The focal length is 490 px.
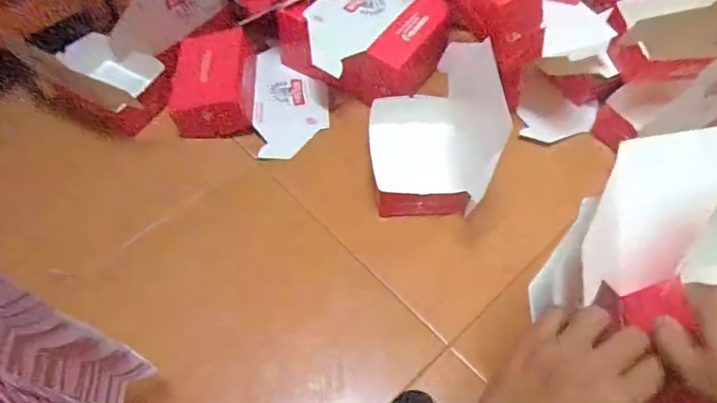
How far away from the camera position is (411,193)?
65.7cm

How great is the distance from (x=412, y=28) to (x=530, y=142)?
25.6 cm

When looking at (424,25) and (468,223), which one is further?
(424,25)

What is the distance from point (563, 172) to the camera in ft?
2.368

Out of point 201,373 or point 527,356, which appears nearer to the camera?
point 527,356

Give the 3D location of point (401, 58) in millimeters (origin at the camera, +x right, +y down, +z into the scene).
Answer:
(65, -215, 735)

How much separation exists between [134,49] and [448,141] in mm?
513

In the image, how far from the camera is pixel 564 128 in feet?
2.599

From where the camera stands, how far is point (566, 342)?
1.113 ft

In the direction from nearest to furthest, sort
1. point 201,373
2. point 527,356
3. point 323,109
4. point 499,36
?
1. point 527,356
2. point 201,373
3. point 499,36
4. point 323,109

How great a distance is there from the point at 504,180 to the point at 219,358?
1.491 feet

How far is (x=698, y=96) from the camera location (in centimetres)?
67.3

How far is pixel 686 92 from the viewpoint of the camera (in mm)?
677

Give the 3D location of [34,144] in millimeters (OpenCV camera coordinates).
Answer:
(-437, -77, 658)

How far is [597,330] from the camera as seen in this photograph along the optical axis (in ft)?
1.119

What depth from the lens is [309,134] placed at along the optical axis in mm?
794

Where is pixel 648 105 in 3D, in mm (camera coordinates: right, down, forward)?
(418, -138, 704)

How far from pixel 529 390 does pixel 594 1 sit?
83.7cm

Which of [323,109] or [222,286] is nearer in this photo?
[222,286]

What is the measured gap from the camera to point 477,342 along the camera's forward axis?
607 millimetres

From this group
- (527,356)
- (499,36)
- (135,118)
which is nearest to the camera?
(527,356)

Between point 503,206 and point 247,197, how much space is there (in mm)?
364

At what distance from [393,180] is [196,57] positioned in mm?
393
